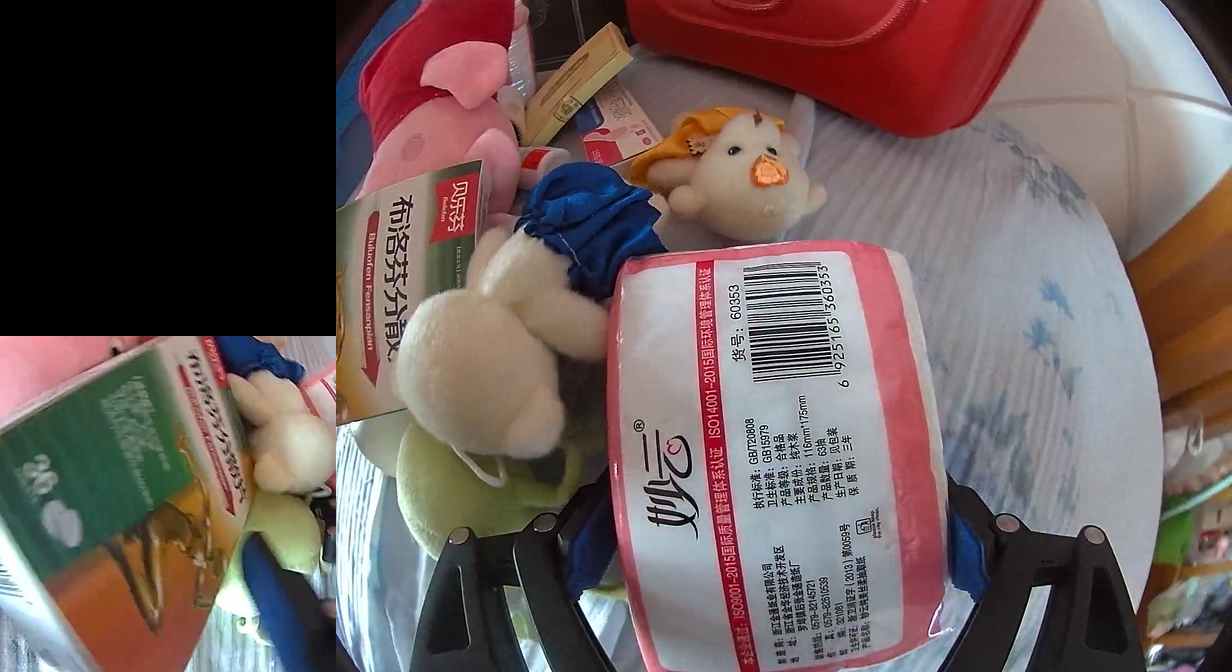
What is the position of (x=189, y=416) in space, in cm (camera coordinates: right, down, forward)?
(0.7, -2.8, 12.2)

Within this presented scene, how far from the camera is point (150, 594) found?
9.8 centimetres

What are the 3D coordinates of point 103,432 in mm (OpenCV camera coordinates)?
(-15, -17, 86)

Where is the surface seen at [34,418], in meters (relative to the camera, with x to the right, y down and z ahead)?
(-0.026, -0.017, 0.069)

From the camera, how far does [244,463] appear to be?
0.532ft

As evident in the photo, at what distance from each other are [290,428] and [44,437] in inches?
4.98

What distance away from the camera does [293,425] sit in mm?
165

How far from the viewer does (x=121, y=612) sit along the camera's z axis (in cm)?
8.9

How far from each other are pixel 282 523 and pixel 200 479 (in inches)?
2.62

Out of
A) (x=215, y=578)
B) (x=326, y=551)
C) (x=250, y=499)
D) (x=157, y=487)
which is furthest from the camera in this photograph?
(x=326, y=551)

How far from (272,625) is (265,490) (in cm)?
8.6

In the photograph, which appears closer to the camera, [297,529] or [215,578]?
[215,578]

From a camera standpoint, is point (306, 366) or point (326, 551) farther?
point (306, 366)

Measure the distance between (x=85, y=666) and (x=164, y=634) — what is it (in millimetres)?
27

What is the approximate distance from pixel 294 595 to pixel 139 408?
65 mm

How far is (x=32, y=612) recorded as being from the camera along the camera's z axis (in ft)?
0.25

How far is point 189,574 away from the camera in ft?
0.37

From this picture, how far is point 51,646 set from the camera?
0.08 metres

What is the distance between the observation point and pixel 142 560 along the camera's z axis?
0.315 ft

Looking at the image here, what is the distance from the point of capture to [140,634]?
9.4cm

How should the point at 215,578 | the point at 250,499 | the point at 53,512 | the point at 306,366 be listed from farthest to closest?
the point at 306,366 > the point at 250,499 > the point at 215,578 > the point at 53,512

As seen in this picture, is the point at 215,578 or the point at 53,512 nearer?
the point at 53,512

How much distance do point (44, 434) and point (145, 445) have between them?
0.03m
